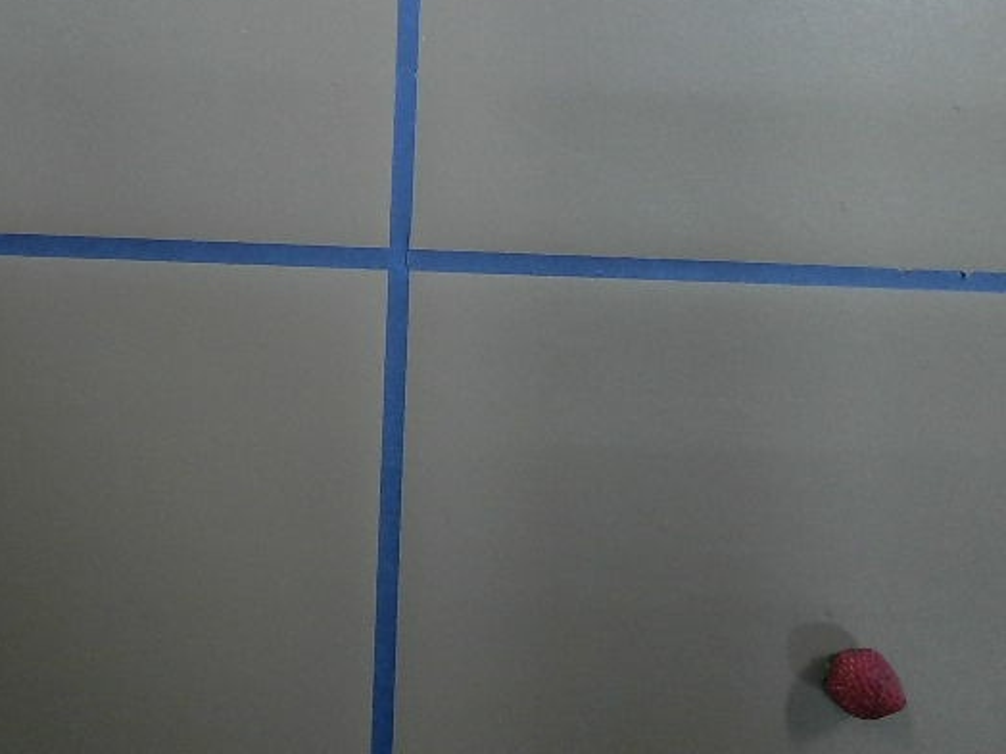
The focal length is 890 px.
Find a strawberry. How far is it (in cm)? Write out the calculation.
Position in the image: (862, 685)
Edges: (834, 699), (893, 670)
Size in the image = sqrt((893 - 834)^2 + (699 - 670)^2) = 66 px
Physical size ≈ 2.8 cm
Depth = focal length * physical size / size in the image = 890 * 2.8 / 66 = 37.8 cm
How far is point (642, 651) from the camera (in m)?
0.411
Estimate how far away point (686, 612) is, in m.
0.412
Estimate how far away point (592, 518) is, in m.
0.410
